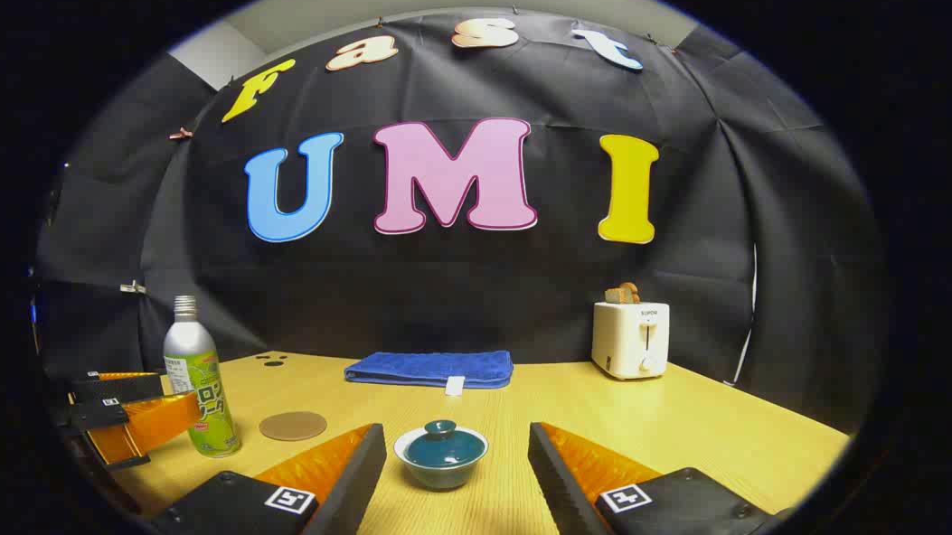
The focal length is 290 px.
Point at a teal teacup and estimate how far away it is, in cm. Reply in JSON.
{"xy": [442, 454], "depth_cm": 20.6}
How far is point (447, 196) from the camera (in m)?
0.63
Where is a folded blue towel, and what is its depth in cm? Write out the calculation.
Location: (428, 369)
Endpoints: (344, 370), (513, 370)
Size in pixels = 513 - 344 = 169 px
True size ~ 36.9 cm
Distance = focal length * true size / size in pixels = 290 * 36.9 / 169 = 63.3 cm
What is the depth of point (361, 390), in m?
0.52
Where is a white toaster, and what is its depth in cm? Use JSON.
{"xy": [632, 339], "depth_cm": 48.5}
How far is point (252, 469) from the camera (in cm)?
20.0
